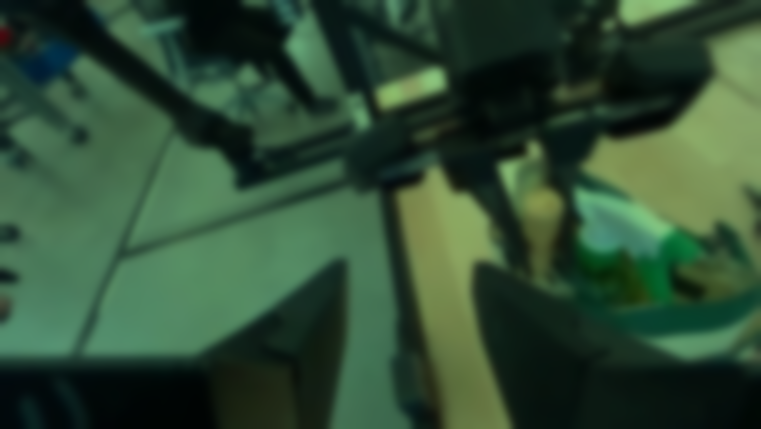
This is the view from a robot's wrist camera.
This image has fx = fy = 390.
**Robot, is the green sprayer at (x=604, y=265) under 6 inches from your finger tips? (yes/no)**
no

